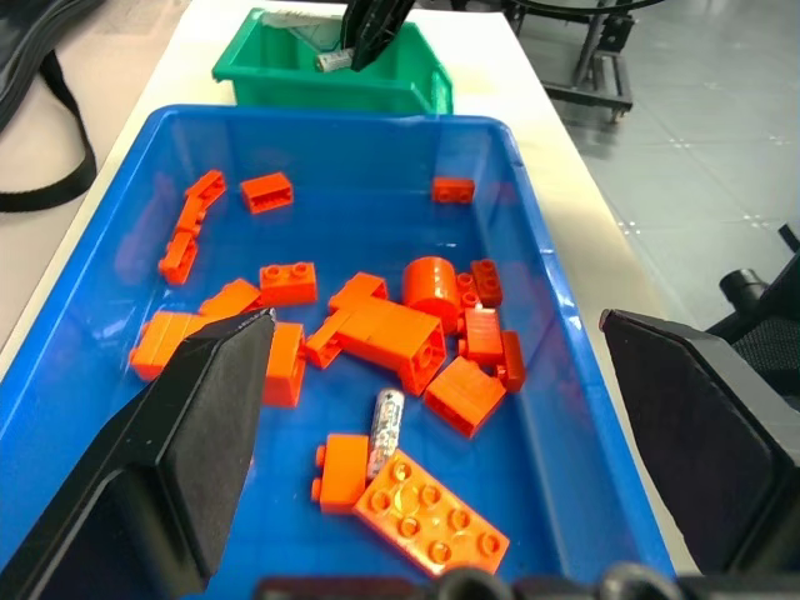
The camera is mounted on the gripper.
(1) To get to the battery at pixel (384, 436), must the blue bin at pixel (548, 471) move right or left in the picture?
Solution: left
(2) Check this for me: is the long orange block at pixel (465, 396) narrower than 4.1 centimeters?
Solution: yep
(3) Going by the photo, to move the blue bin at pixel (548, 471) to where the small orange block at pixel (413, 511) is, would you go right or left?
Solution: left
